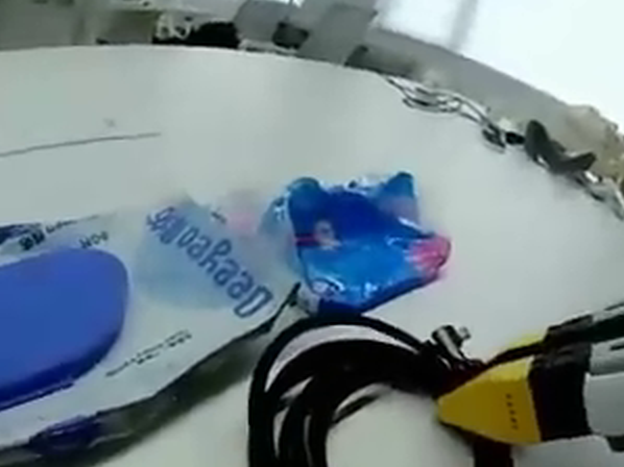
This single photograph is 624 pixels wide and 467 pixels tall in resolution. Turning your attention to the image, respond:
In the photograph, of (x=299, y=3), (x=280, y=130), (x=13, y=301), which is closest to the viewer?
(x=13, y=301)

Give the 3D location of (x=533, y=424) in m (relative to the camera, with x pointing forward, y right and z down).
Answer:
(0.127, 0.077, 0.061)

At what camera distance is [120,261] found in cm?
18.3

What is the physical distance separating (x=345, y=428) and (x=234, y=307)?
0.210 ft

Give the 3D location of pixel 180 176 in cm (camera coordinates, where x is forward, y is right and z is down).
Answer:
(30.7, -9.3, -4.3)

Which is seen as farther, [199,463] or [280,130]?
[280,130]

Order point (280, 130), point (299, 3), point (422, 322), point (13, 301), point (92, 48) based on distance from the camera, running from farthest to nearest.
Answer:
1. point (299, 3)
2. point (92, 48)
3. point (280, 130)
4. point (422, 322)
5. point (13, 301)

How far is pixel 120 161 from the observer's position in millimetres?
308

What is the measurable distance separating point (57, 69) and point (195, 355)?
607 mm

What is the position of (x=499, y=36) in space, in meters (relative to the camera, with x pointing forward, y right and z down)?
(2.045, 1.002, -1.079)

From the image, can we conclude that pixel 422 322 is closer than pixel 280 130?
Yes

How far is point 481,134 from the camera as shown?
0.903m

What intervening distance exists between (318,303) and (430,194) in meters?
0.259

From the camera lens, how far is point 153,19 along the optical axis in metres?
2.561

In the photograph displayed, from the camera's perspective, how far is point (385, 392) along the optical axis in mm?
176

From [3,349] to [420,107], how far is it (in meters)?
0.956

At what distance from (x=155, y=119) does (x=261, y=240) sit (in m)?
0.278

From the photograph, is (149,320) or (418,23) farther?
(418,23)

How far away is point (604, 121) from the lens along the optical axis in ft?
3.853

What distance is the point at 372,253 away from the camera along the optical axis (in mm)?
263

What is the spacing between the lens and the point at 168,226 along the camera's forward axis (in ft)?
0.684

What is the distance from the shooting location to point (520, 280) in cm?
31.8

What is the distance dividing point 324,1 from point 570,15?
66.00 inches
